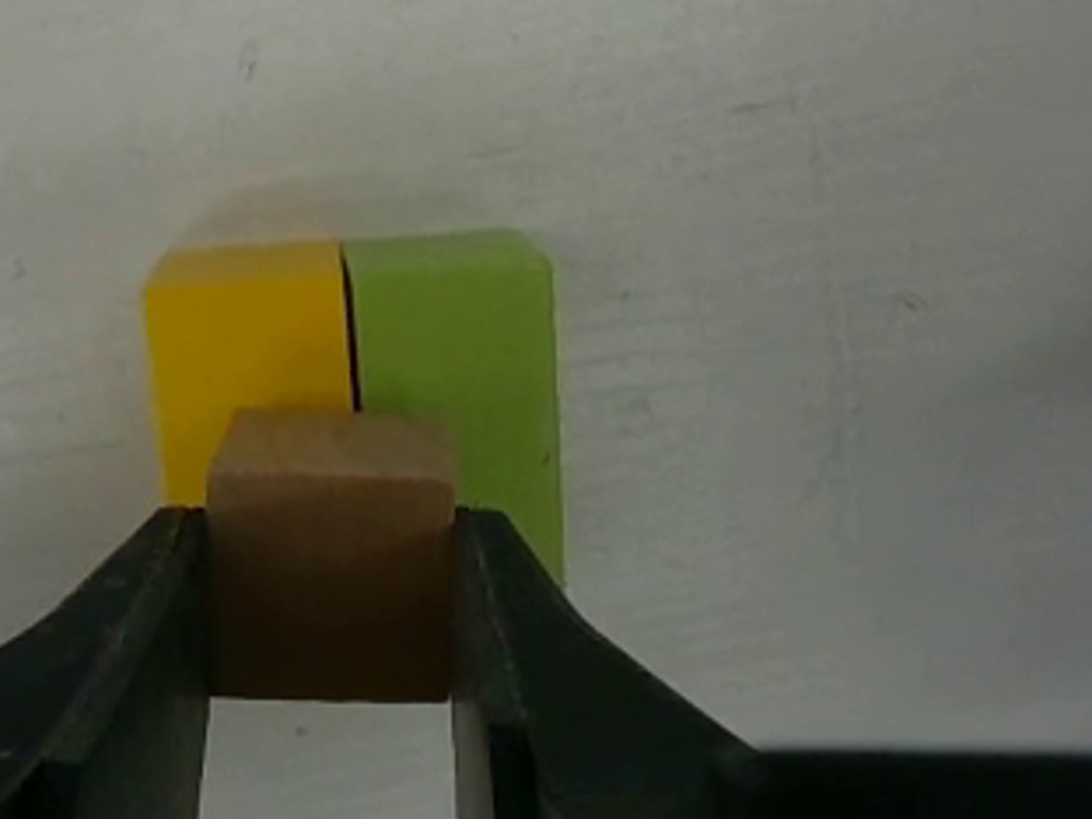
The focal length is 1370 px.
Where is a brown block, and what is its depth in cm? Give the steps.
Pixel: (334, 530)
Opposite edges: (328, 414), (328, 701)
Size in pixels = 701 - 414 = 287 px
True size ≈ 3.2 cm
Distance from the camera = focal length × true size / size in pixels = 1370 × 3.2 / 287 = 15.3 cm
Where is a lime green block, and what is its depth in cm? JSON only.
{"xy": [470, 355], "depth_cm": 16.4}
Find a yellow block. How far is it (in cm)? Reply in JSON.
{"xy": [246, 355], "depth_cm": 16.2}
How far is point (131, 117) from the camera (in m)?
0.181
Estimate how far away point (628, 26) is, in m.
0.182
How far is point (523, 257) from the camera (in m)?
0.167
